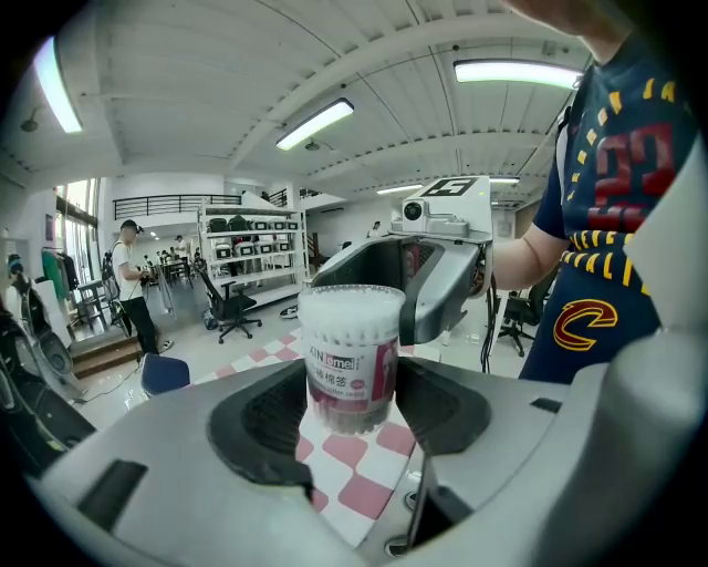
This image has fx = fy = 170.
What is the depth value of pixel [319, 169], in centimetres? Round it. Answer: 354
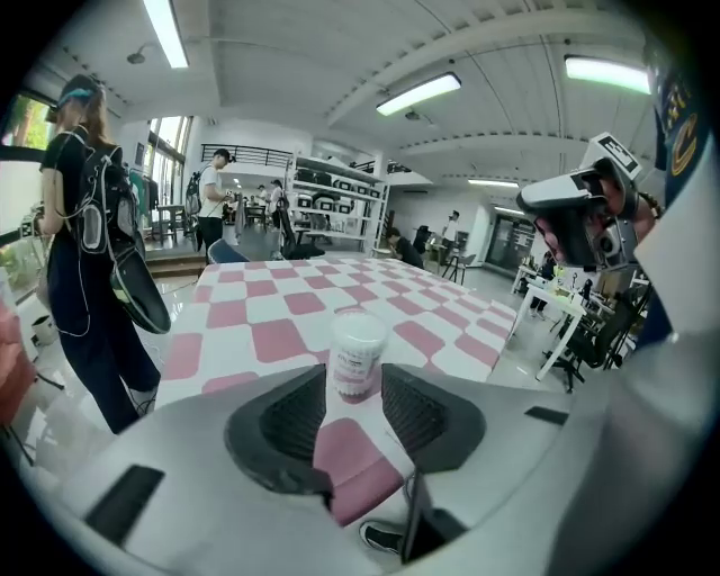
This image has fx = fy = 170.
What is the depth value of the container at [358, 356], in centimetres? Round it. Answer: 14
